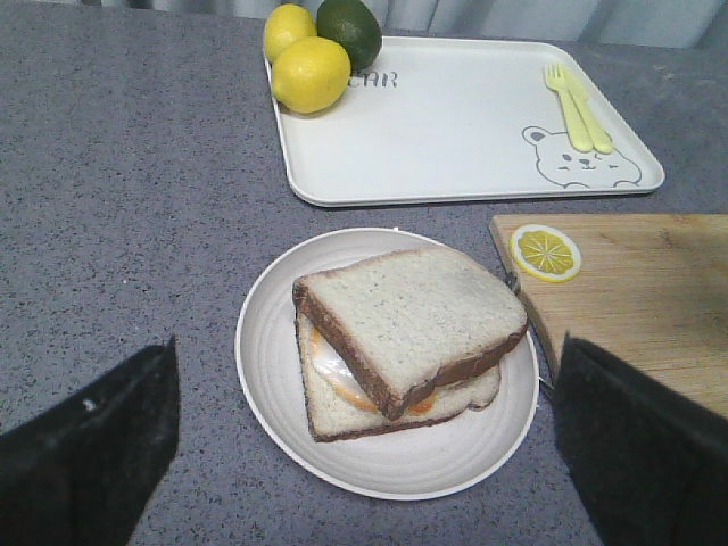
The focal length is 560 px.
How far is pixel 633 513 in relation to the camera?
0.270ft

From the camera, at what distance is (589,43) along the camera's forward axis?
2.450ft

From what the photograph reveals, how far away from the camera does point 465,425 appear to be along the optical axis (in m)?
0.357

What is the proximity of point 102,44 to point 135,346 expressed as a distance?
0.362 m

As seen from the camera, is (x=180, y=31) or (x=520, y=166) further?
(x=180, y=31)

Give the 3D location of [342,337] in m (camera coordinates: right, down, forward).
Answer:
(-0.013, 0.054, 0.334)

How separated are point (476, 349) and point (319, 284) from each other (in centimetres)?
10.6

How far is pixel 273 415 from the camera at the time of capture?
333 mm

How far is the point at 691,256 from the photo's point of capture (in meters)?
0.482

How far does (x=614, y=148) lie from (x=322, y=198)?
33.2 centimetres

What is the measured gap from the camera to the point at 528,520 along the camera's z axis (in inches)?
12.96

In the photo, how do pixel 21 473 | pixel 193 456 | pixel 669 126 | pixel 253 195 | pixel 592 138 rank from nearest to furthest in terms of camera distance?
1. pixel 21 473
2. pixel 193 456
3. pixel 253 195
4. pixel 592 138
5. pixel 669 126

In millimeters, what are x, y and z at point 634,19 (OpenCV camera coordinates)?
(369, -312, 771)

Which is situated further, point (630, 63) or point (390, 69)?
point (630, 63)

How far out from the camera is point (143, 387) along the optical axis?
86mm

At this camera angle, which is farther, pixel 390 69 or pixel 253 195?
pixel 390 69

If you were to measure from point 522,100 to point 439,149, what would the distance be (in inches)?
5.82

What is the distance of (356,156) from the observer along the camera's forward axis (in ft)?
1.701

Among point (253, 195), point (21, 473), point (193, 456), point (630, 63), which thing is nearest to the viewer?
point (21, 473)

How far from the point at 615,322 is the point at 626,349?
0.079ft

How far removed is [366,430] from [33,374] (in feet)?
0.668

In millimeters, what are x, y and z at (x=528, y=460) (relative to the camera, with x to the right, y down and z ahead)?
(103, 134, 354)

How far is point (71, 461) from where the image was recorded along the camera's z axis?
0.232 feet
